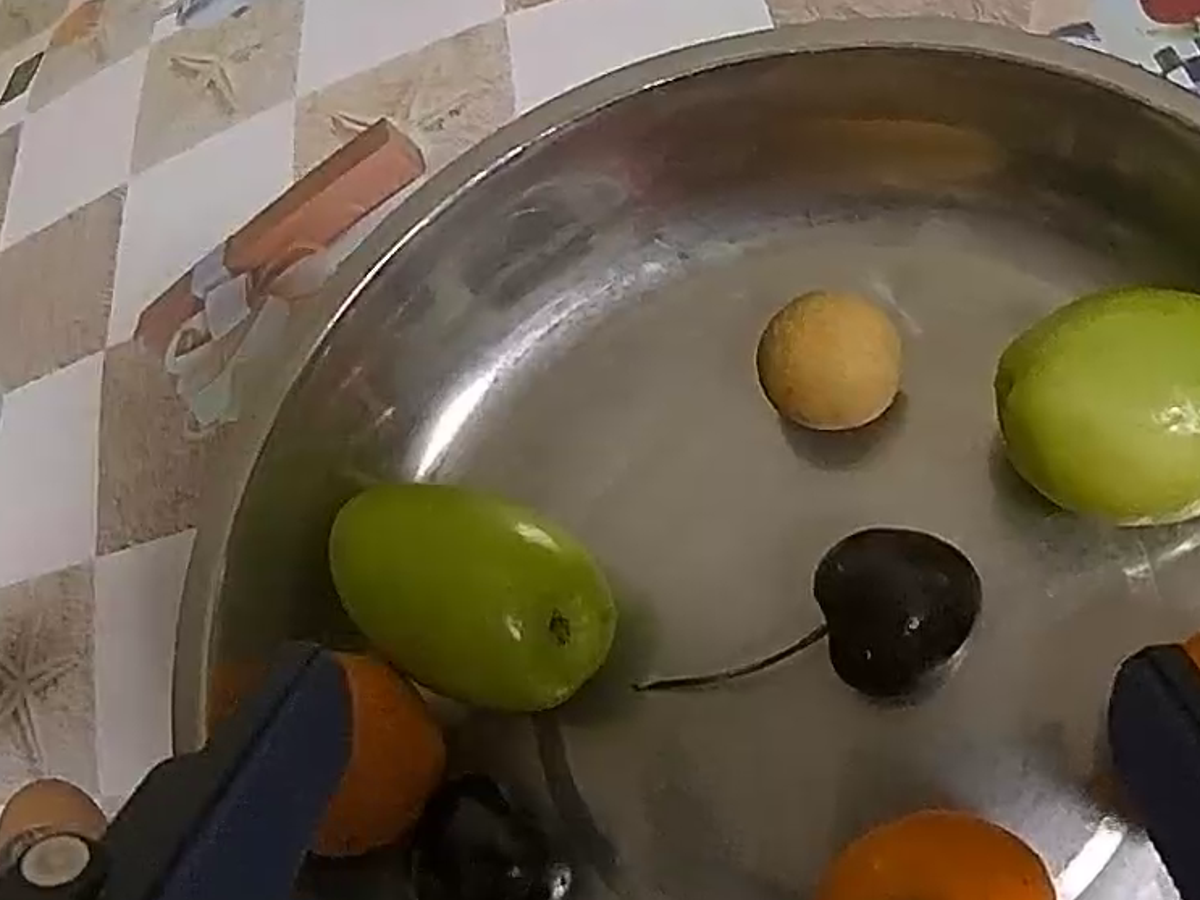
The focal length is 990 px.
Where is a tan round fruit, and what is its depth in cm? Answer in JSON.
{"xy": [830, 344], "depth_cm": 17.1}
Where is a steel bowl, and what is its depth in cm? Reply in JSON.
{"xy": [545, 330], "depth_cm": 20.4}
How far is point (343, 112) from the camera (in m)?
0.254
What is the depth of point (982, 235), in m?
0.192
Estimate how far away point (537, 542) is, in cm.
16.0
